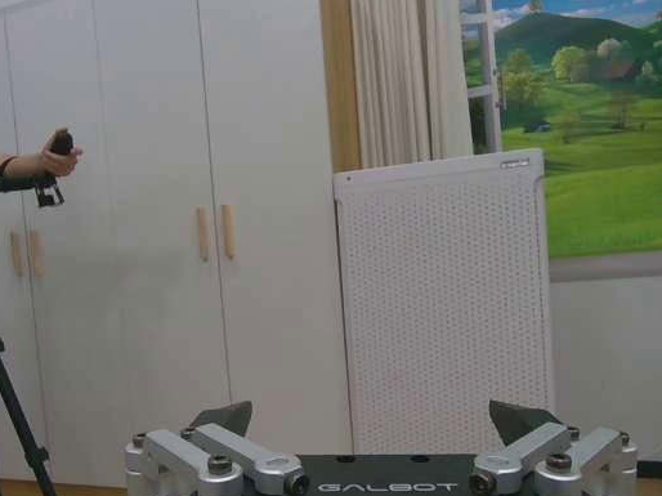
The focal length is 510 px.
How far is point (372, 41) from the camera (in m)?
1.71
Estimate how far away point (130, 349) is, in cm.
169.0
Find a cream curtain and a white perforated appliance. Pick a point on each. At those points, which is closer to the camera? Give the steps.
Cream curtain: at (403, 75), depth: about 168.7 cm
White perforated appliance: at (444, 308), depth: about 134.2 cm
Compare the depths: 134.2 < 168.7
Closer: white perforated appliance
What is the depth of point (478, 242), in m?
1.30
